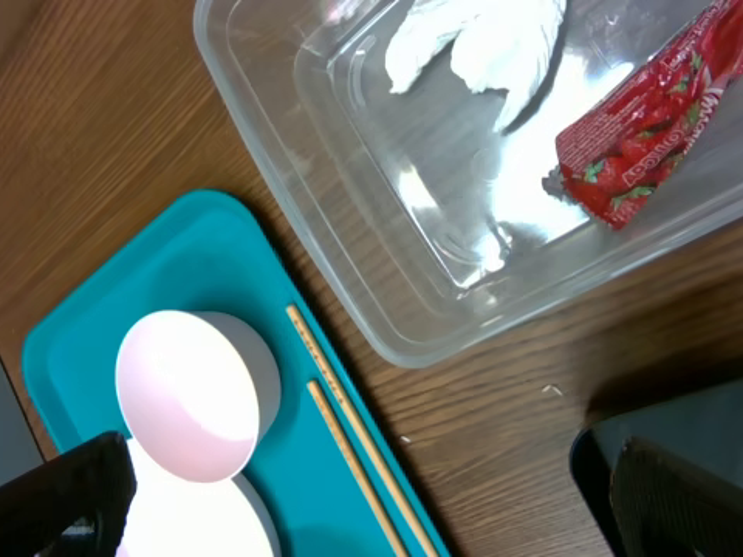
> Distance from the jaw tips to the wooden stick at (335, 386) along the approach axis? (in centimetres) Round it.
roughly 20 cm
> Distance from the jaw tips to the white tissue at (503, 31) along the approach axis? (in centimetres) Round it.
roughly 20 cm
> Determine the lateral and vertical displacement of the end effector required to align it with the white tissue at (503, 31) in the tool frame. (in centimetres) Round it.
6 cm right, then 8 cm up
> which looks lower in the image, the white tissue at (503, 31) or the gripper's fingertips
the gripper's fingertips
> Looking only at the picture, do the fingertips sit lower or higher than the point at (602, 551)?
higher
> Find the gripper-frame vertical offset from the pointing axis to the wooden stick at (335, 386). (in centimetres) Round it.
13 cm down
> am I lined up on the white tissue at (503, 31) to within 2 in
no
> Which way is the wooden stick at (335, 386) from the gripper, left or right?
left
